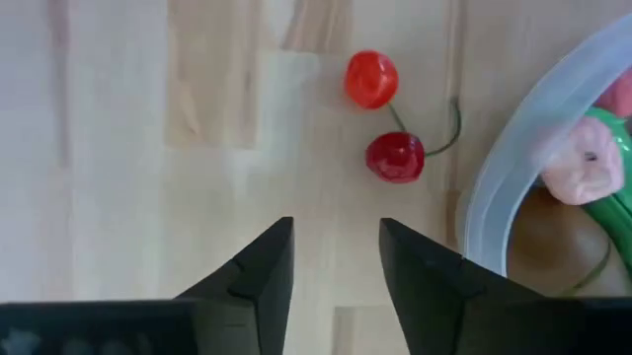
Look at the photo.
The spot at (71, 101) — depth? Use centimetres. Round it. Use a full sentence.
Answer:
The distance between the lens and the spot at (71, 101) is 14 centimeters.
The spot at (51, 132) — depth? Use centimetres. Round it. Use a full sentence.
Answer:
The distance between the lens and the spot at (51, 132) is 14 centimeters.
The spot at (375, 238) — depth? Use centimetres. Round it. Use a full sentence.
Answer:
The distance between the lens and the spot at (375, 238) is 16 centimeters.
